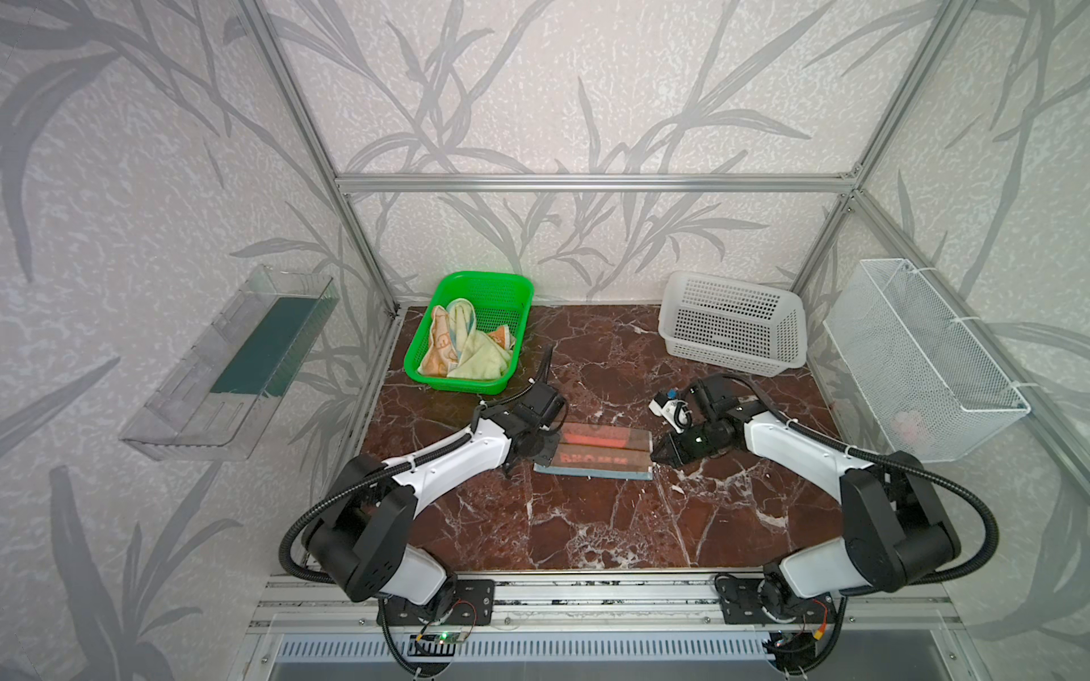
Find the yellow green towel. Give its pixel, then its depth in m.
(479, 356), 1.038 m
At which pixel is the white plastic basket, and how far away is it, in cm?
(759, 329), 117.5 cm
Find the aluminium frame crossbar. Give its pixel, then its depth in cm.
(568, 182), 96.7 cm
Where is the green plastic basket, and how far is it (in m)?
(469, 337), 1.066 m
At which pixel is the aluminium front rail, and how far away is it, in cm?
(518, 601), 76.6 cm
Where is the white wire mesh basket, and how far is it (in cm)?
(923, 402), 78.7 cm
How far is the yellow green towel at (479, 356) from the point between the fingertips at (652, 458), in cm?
47.7
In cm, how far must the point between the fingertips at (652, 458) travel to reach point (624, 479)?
8.5
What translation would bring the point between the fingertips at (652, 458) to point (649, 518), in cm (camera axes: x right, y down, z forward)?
-0.8, 11.9, -1.7
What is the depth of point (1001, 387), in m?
0.63
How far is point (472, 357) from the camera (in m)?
1.03
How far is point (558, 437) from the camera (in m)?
0.80
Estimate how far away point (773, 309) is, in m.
1.16
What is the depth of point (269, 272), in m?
0.77
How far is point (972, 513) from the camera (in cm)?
42.2
